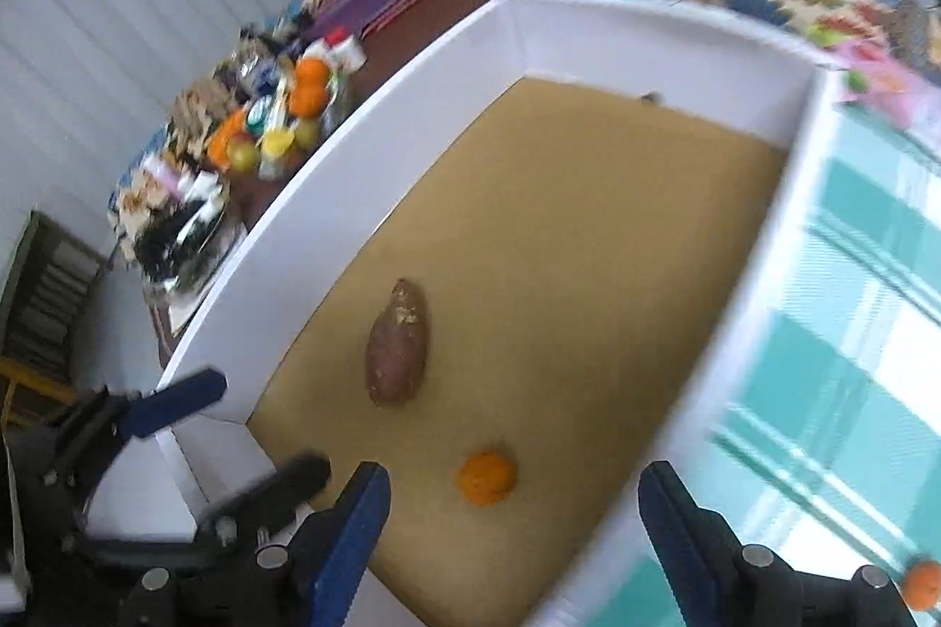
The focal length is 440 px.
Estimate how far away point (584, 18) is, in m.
0.286
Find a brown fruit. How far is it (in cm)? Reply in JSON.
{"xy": [400, 332], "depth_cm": 28.0}
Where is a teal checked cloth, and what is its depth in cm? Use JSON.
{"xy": [858, 448], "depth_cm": 20.4}
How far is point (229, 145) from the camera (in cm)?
52.8
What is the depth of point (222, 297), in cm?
26.2
